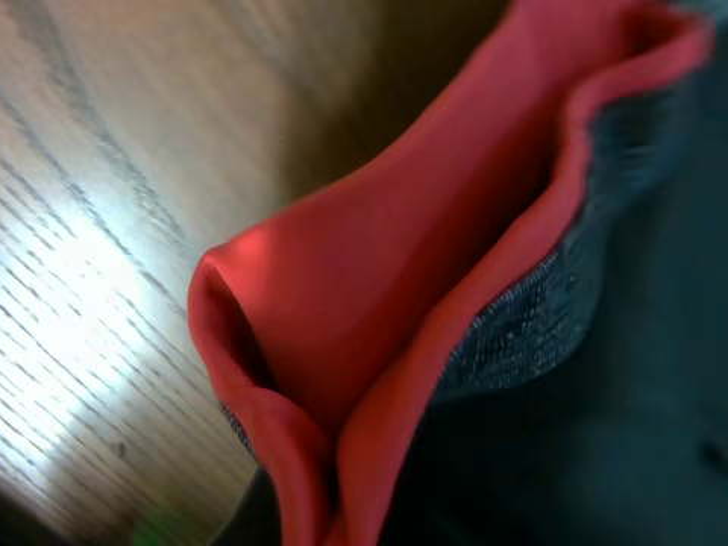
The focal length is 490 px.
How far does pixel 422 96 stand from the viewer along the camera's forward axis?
183 mm

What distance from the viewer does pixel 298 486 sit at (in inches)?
2.69

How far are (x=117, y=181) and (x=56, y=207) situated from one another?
22 millimetres

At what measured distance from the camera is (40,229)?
0.162 metres

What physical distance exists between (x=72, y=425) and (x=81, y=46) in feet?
0.451

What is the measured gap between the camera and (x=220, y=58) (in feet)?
0.532

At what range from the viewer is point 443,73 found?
183mm

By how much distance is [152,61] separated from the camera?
0.157 metres

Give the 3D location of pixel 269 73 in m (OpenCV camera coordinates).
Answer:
(-0.033, -0.069, 0.168)

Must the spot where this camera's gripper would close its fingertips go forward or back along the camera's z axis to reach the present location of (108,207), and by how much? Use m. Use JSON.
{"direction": "forward", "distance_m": 0.071}

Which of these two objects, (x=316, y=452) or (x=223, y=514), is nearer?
(x=316, y=452)

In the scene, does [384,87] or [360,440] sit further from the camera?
[384,87]

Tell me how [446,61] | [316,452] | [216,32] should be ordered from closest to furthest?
[316,452]
[216,32]
[446,61]

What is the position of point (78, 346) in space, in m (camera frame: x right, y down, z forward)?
(-0.106, 0.027, 0.175)

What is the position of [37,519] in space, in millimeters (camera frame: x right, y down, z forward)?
(-133, 100, 189)

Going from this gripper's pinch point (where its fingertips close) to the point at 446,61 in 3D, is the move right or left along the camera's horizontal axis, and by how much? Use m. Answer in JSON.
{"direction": "right", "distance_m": 0.037}

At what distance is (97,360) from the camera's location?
179mm

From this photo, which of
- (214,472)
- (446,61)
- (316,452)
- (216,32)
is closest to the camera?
(316,452)

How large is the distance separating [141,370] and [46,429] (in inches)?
1.71

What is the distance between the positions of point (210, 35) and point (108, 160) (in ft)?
0.177

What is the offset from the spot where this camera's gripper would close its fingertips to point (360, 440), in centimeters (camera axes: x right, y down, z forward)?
(0.7, -0.6, -1.3)

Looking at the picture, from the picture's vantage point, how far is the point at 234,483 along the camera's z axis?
20.8 centimetres

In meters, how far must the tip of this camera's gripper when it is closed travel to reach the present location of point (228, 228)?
0.106

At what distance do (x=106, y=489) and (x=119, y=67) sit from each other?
0.162 metres

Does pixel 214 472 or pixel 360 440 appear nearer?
pixel 360 440

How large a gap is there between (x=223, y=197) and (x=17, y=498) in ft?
0.479

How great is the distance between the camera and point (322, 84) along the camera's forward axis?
173mm
